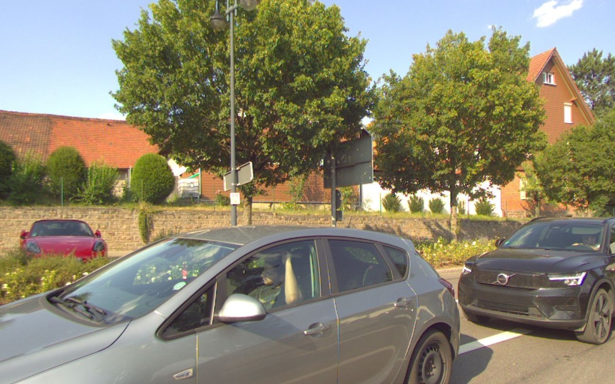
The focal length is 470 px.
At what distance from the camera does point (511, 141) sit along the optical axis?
1958 cm

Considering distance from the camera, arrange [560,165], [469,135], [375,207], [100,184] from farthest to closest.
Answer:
[375,207] > [560,165] > [100,184] > [469,135]

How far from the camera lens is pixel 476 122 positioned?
18.2 m

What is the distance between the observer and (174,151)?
13.5m

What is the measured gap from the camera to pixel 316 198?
94.0 feet

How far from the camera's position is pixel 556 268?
587 centimetres

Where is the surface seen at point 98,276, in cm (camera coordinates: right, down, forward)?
(-152, 59, 336)

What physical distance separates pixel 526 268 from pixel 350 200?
22.9m

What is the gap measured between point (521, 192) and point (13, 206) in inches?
1277

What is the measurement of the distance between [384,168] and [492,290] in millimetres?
14110

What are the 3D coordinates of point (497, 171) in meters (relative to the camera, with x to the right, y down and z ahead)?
(8.12, -0.82, 20.41)

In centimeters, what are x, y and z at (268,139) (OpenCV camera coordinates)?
(-125, -163, 1518)

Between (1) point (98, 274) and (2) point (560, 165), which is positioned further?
(2) point (560, 165)

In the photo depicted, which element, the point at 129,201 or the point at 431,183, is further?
the point at 129,201

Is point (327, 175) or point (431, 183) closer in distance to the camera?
point (327, 175)

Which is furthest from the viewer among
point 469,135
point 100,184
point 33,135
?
point 33,135

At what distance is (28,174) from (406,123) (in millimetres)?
16273

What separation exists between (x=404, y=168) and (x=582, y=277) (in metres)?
15.4

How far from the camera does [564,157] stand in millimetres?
24460

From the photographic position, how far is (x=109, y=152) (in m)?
38.2

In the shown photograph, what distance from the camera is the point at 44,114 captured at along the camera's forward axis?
1615 inches

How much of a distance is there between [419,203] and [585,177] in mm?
9346

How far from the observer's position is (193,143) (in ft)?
43.7
